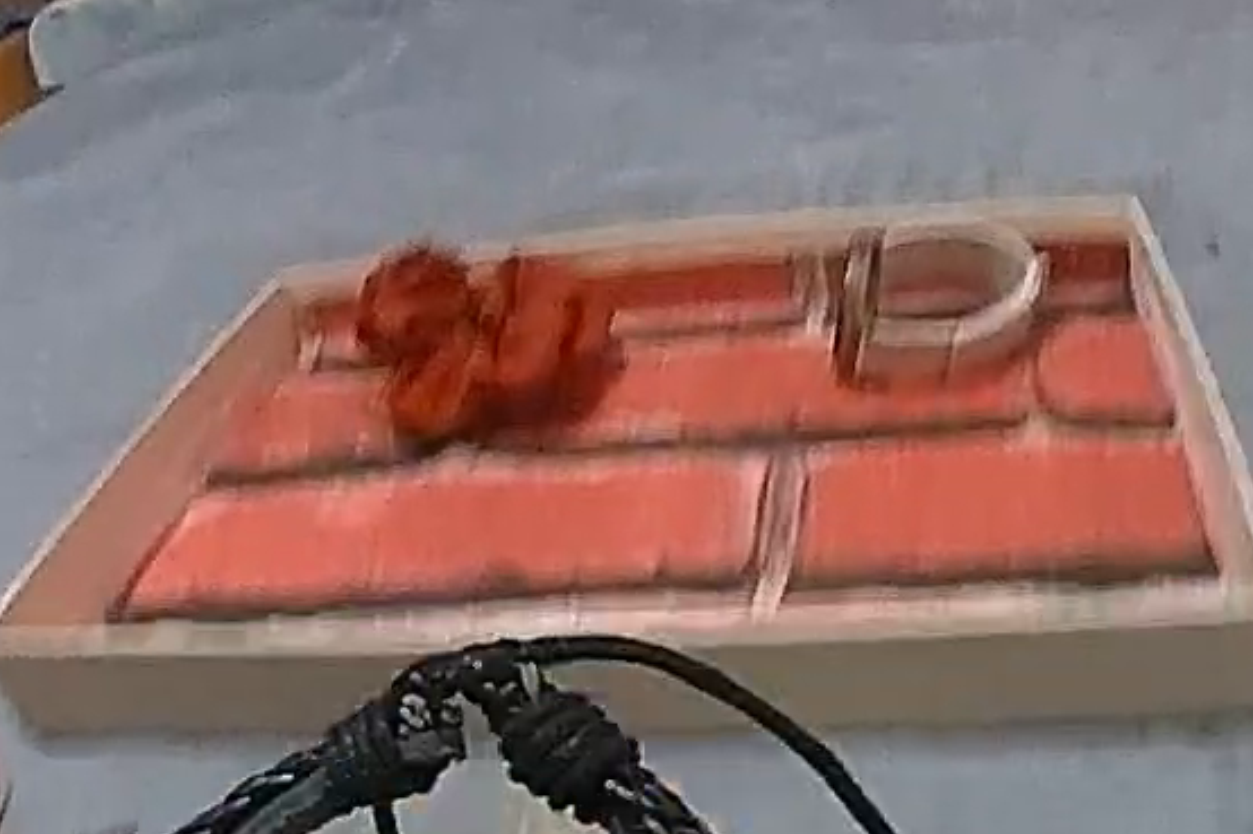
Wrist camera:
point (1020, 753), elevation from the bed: 0.00 meters
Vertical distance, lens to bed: 0.23 meters
